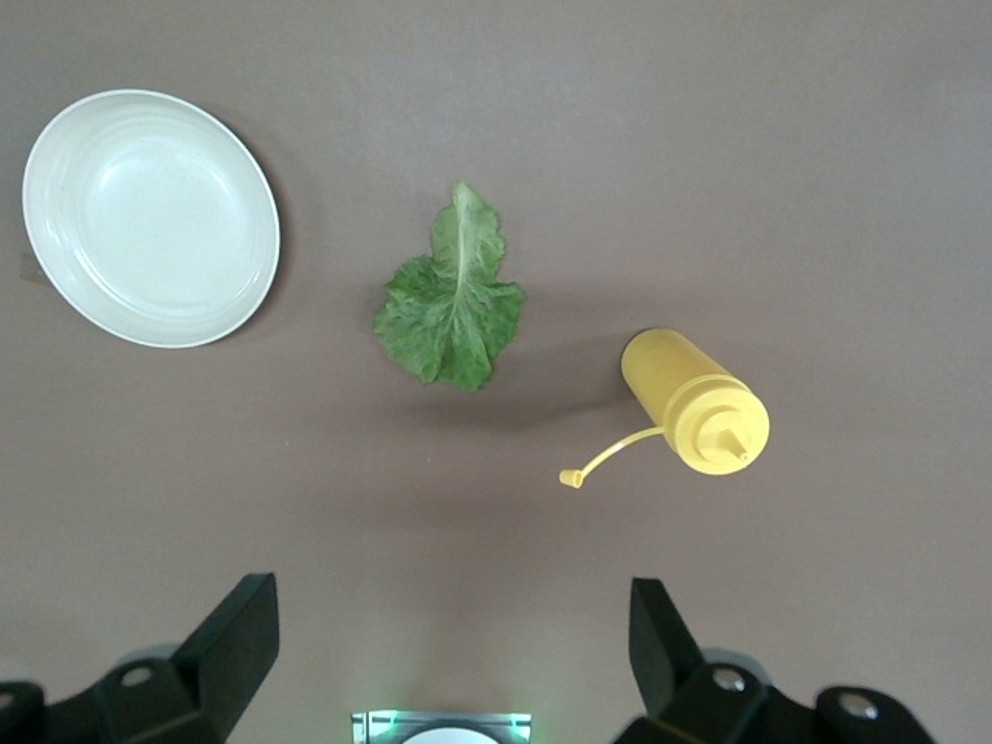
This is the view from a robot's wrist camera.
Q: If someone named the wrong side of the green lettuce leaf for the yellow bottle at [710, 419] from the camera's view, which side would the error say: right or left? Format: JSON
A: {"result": "left"}
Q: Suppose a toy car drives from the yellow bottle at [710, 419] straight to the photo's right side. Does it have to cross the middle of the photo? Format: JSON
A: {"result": "no"}
